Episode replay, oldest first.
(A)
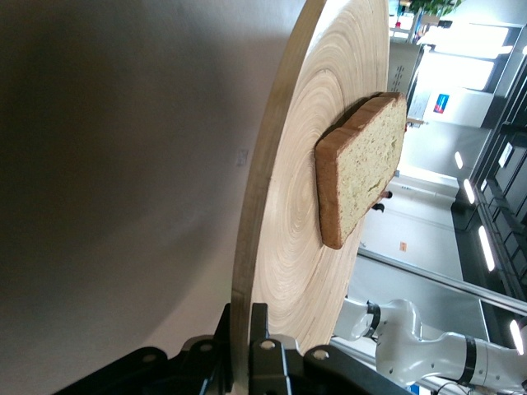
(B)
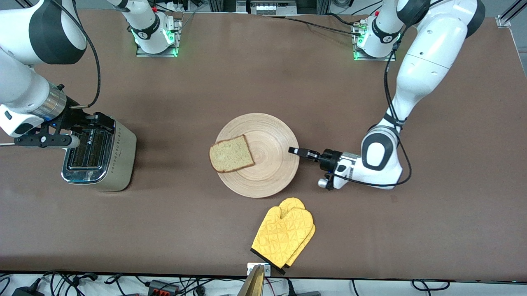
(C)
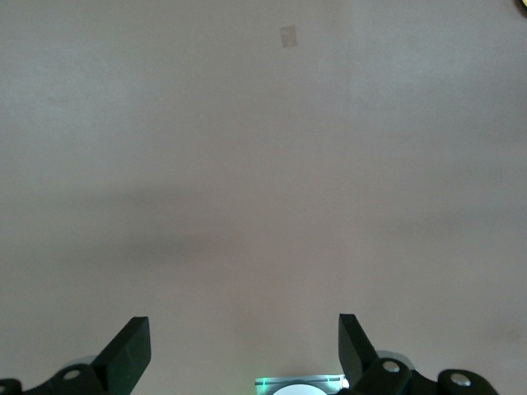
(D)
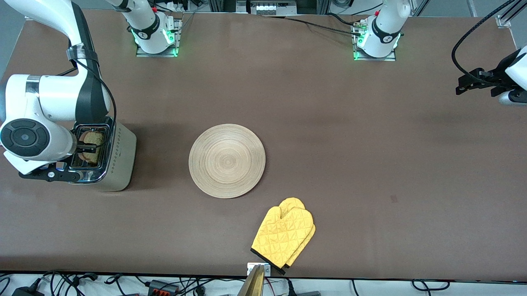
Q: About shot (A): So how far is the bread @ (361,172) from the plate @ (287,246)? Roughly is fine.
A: 0.09 m
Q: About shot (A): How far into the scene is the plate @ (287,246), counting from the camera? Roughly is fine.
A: 0.21 m
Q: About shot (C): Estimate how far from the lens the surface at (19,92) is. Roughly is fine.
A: 0.51 m
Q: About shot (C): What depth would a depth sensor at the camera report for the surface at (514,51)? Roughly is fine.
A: 0.50 m
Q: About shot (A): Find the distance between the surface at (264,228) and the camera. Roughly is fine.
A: 0.17 m
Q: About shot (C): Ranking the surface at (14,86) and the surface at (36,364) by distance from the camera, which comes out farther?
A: the surface at (36,364)
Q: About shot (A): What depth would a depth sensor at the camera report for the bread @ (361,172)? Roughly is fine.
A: 0.25 m
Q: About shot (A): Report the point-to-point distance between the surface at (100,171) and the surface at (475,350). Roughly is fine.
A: 0.92 m
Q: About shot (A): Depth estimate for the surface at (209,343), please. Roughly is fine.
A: 0.12 m
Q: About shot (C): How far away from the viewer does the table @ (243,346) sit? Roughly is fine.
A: 0.63 m
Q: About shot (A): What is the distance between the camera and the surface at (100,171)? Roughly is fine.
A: 0.21 m
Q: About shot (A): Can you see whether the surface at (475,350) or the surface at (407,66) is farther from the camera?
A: the surface at (475,350)
